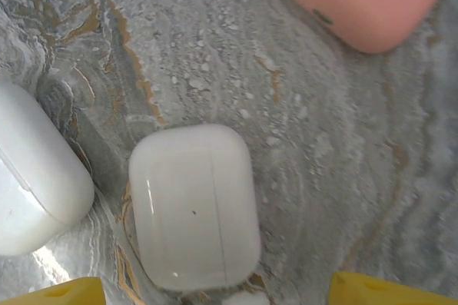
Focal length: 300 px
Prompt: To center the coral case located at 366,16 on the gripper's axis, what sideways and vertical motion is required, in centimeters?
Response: 5.4 cm right, 7.8 cm up

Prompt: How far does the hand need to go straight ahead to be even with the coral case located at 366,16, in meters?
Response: Roughly 0.050 m

